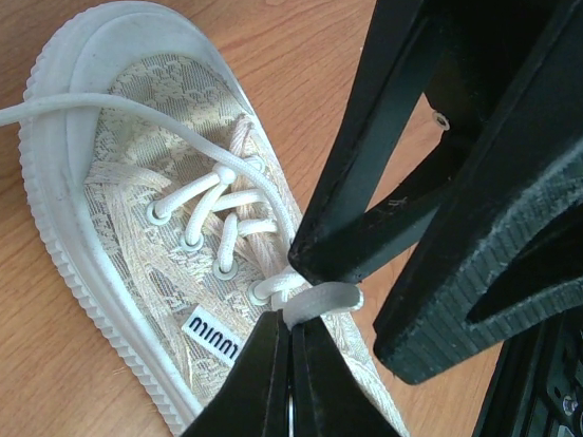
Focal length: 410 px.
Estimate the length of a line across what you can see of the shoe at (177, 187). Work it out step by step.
Real size: about 10.1 cm
Edges: (61, 274), (261, 125)
Size in pixels = sqrt((261 - 61)^2 + (274 - 125)^2) = 249 px
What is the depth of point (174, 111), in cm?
17.1
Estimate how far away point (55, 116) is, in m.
0.141
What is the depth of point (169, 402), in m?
0.159
